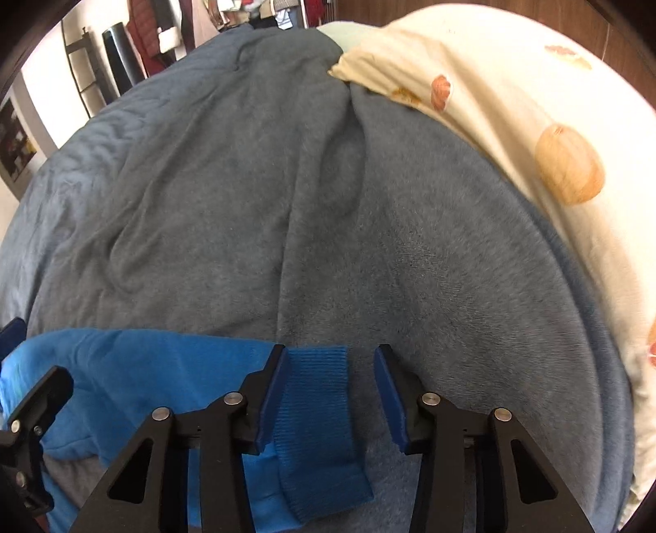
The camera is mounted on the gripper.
Prompt: Who is nearer to the camera, the spot at (x=399, y=156) or the spot at (x=406, y=328)?
Response: It's the spot at (x=406, y=328).

